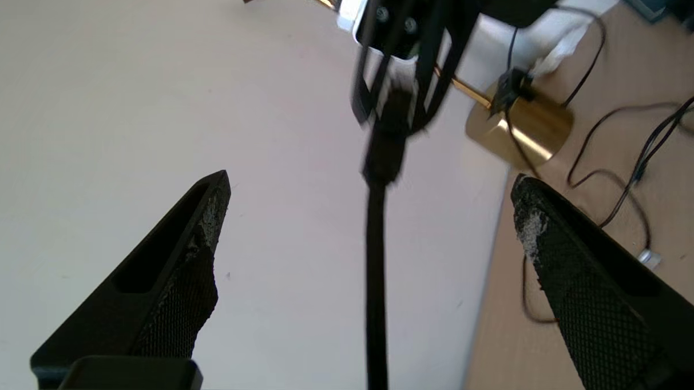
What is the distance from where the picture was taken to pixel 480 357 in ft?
1.633

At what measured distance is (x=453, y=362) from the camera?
48.4 cm

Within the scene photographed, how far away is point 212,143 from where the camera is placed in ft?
1.512

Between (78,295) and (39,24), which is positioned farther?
(39,24)

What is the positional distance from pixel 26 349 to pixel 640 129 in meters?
0.704

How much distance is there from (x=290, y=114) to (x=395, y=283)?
26.8 centimetres

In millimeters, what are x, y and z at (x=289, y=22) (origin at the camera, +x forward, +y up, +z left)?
(568, 264, 89)

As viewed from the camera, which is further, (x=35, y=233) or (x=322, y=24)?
(x=322, y=24)

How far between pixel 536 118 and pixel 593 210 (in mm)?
160

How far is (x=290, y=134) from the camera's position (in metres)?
0.505

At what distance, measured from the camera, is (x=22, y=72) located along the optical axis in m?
0.410

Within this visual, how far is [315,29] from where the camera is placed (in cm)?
58.2

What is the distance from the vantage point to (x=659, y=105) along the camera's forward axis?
455 millimetres

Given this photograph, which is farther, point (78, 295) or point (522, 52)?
point (522, 52)

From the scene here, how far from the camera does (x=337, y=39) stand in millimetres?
592

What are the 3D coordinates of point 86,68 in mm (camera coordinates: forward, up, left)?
(437, 151, 312)

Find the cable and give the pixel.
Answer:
(376, 286)

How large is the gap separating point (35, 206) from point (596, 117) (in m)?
0.709
